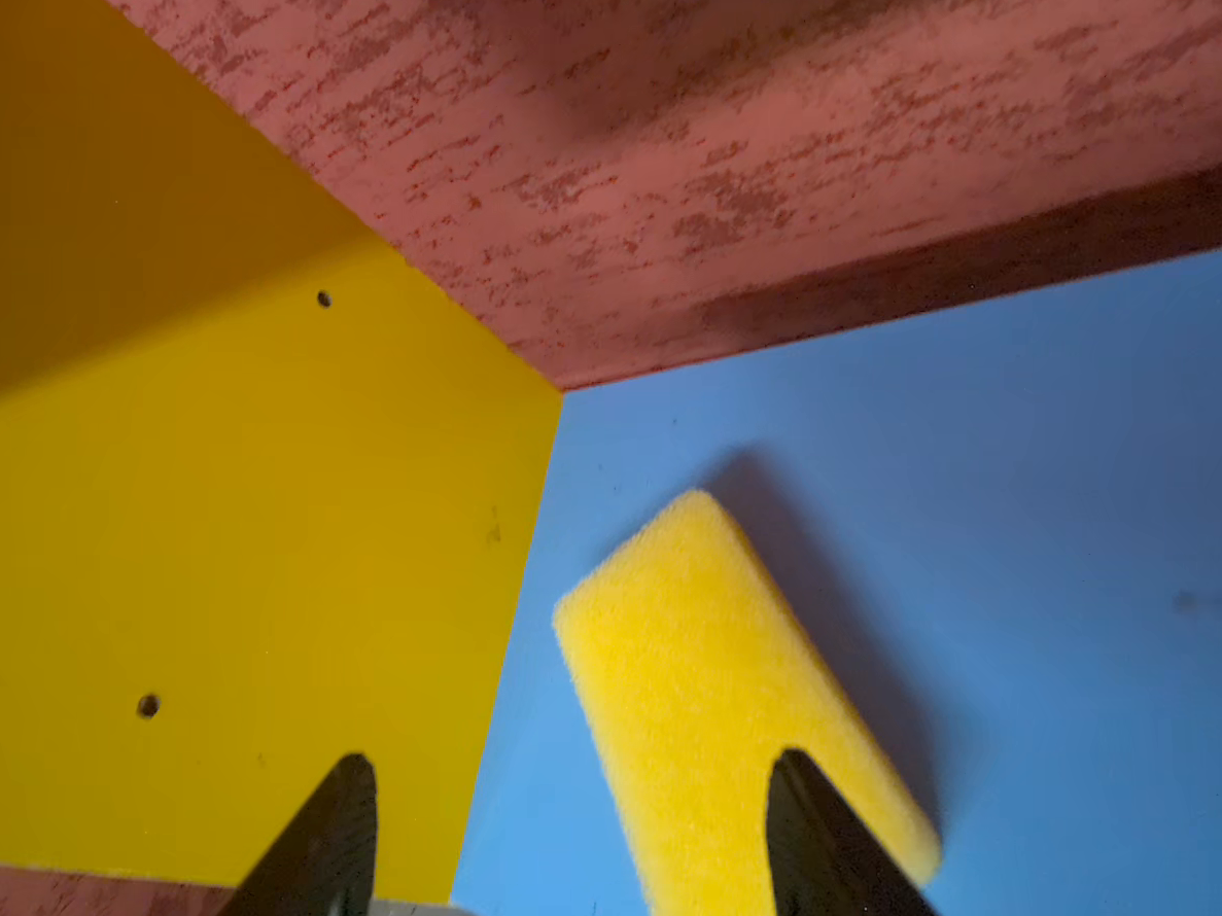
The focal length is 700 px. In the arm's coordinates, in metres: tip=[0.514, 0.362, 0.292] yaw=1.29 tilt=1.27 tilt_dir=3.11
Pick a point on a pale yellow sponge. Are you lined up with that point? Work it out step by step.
Pale yellow sponge: pixel (698, 674)
Going straight down, the gripper lands at: (877, 898)
Gap right in the image: about -0.026 m
Gap up in the image: about 0.051 m
Image right, in the arm's axes = (cos(yaw), sin(yaw)) = (cos(1.29), sin(1.29)) = (0.277, 0.961)
Image up, in the arm's axes = (-sin(yaw), cos(yaw)) = (-0.961, 0.277)
Move = gap right * image right + gap up * image up = -0.026 * (0.277, 0.961) + 0.051 * (-0.961, 0.277) = (-0.056, -0.011) m
Target = tip + move = (0.514, 0.362) + (-0.056, -0.011) = (0.458, 0.351) m
Length of the move = sqrt((-0.056)^2 + (-0.011)^2) = 0.057 m
Lined up (within 0.02 m)? 0.057 >= 0.02, so no
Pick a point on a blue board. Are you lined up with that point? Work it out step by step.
Blue board: pixel (1151, 524)
Going straight down, the gripper lands at: (877, 898)
Gap right in the image: about 0.089 m
Gap up in the image: about 0.064 m
Image right, in the arm's axes = (cos(yaw), sin(yaw)) = (cos(1.29), sin(1.29)) = (0.277, 0.961)
Image up, in the arm's axes = (-sin(yaw), cos(yaw)) = (-0.961, 0.277)
Move = gap right * image right + gap up * image up = 0.089 * (0.277, 0.961) + 0.064 * (-0.961, 0.277) = (-0.037, 0.103) m
Target = tip + move = (0.514, 0.362) + (-0.037, 0.103) = (0.477, 0.465) m
Length of the move = sqrt((-0.037)^2 + 0.103^2) = 0.109 m
Lined up (within 0.02 m)? 0.109 >= 0.02, so no
